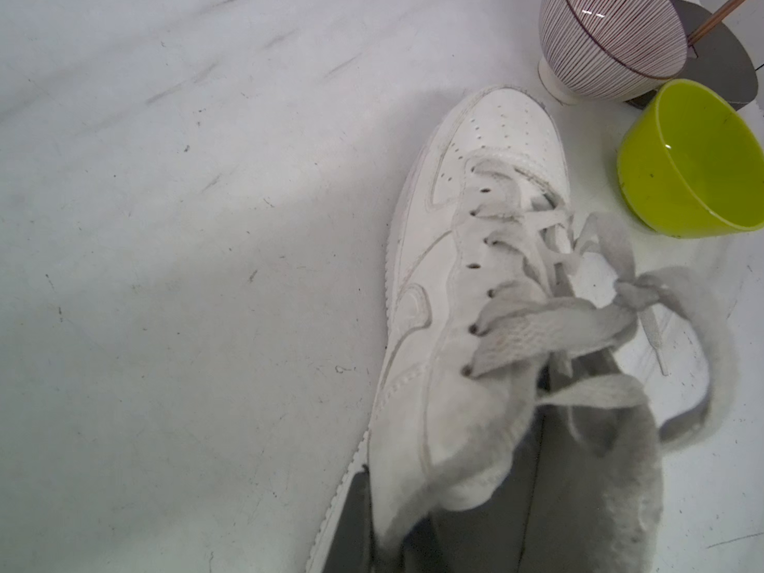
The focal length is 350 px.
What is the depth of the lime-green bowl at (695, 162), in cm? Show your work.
Physical span: about 11.1 cm
Edges: (657, 232), (741, 118)
Apparent span = sqrt((741 - 657)^2 + (232 - 118)^2) = 142 px
Depth = focal length * physical span / apparent span = 350 * 11.1 / 142 = 27.4 cm
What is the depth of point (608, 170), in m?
0.278
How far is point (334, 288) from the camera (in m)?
0.181
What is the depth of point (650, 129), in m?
0.234
